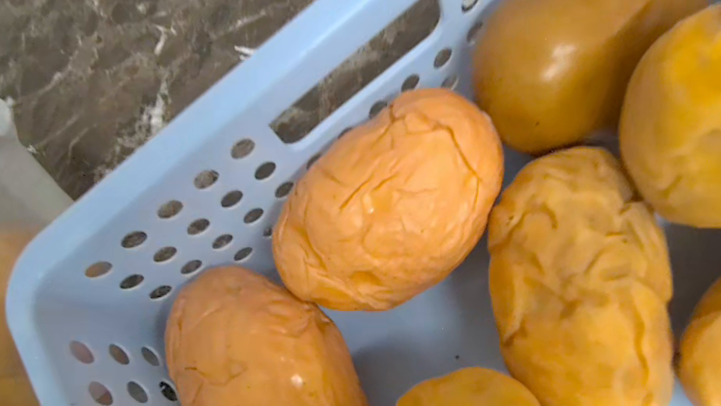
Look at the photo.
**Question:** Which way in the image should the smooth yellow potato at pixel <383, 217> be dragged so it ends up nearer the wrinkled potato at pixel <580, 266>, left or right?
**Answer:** Right

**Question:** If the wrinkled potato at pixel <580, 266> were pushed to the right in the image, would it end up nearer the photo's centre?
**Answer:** No

